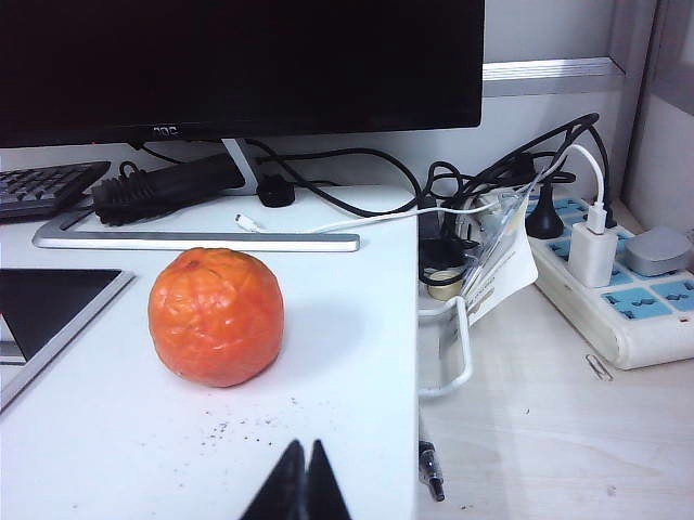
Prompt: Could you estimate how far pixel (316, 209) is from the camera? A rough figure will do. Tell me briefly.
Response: Around 19 in.

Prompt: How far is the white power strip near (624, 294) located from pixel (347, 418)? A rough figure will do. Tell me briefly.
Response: Looks like 9 in.

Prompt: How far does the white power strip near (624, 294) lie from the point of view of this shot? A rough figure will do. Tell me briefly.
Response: Approximately 14 in.

